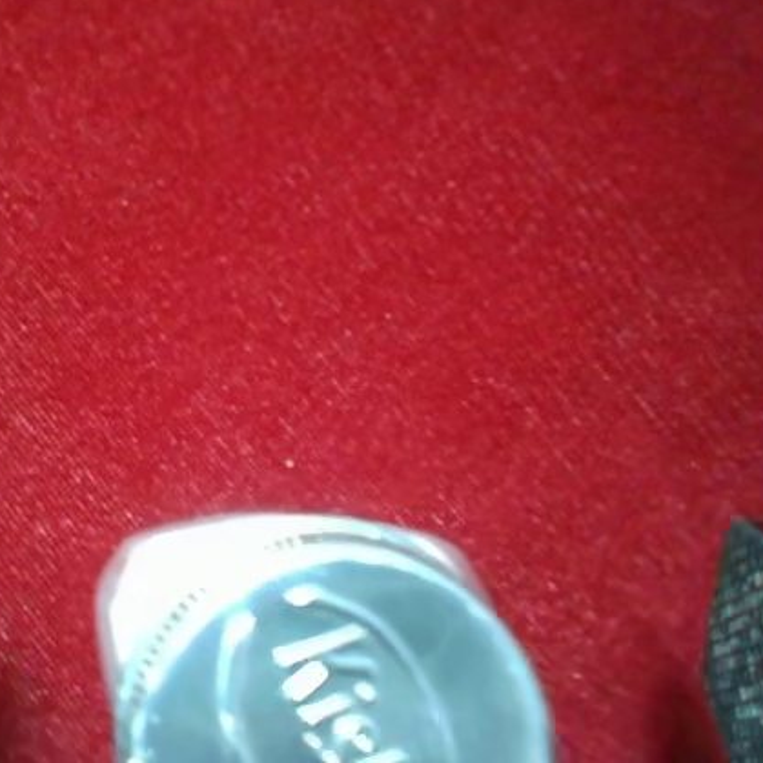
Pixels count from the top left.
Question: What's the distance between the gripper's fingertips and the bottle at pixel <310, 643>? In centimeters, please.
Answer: 3.8

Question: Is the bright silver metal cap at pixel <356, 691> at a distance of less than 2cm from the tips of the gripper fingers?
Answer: no

